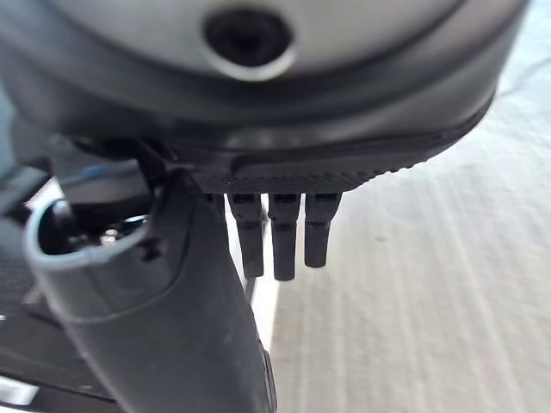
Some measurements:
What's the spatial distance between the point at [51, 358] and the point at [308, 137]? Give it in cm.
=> 29.3 centimetres
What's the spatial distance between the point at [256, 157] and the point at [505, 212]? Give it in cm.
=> 78.6 centimetres
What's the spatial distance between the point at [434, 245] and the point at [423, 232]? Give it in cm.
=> 4.1 centimetres
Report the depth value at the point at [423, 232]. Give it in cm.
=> 65.6 centimetres
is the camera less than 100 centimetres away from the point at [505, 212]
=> yep
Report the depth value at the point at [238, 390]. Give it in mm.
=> 80 millimetres
